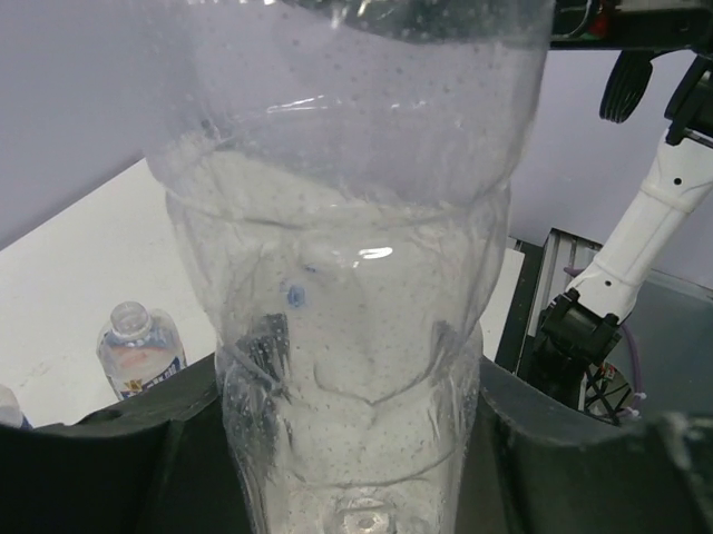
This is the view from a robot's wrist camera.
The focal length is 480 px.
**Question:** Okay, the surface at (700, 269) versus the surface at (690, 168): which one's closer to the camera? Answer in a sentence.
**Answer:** Depth-wise, of the surface at (700, 269) and the surface at (690, 168), the nearer is the surface at (690, 168).

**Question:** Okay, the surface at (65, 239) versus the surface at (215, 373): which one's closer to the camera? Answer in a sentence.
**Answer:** Depth-wise, of the surface at (65, 239) and the surface at (215, 373), the nearer is the surface at (215, 373).

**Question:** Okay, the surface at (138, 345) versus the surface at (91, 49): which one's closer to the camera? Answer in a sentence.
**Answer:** Depth-wise, of the surface at (138, 345) and the surface at (91, 49), the nearer is the surface at (138, 345).

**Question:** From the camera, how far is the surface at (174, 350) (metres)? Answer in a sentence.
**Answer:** Looking through the camera, the surface at (174, 350) is about 0.432 meters away.

